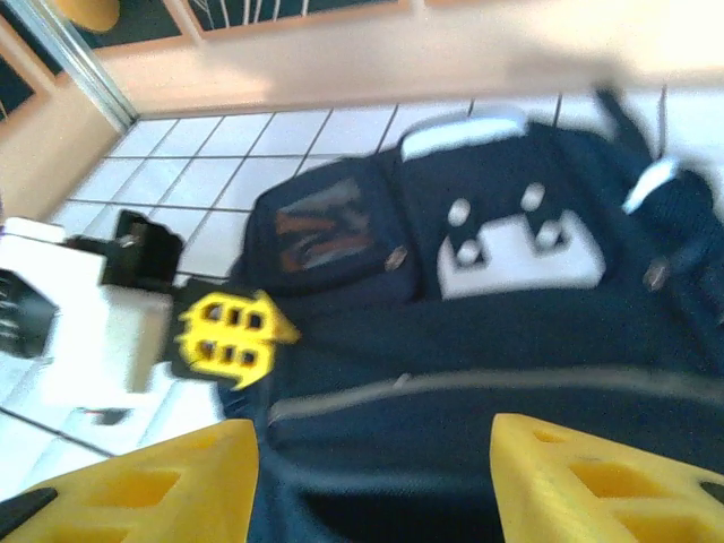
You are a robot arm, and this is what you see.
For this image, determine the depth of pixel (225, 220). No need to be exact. 56 cm
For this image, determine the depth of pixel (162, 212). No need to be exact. 61 cm
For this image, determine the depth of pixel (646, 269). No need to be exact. 30 cm
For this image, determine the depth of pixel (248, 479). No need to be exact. 9 cm
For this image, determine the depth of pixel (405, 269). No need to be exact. 33 cm
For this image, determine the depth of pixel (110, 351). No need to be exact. 16 cm
